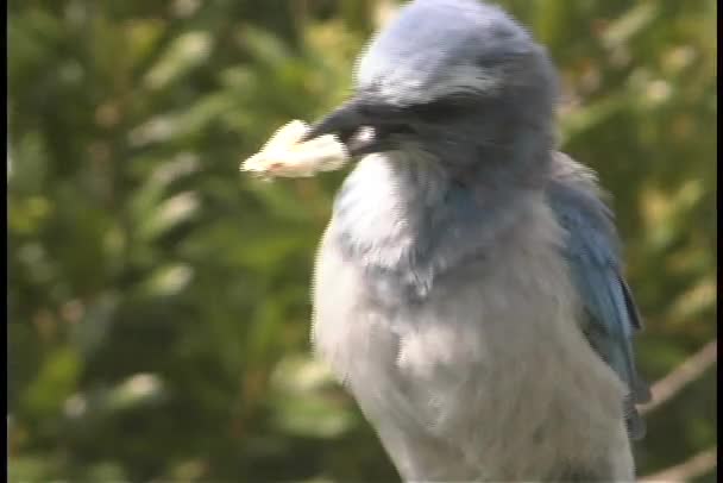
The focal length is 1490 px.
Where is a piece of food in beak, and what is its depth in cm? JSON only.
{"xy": [296, 154], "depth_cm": 35.4}
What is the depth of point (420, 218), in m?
0.38
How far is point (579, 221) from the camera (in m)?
0.40
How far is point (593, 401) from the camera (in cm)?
40.0
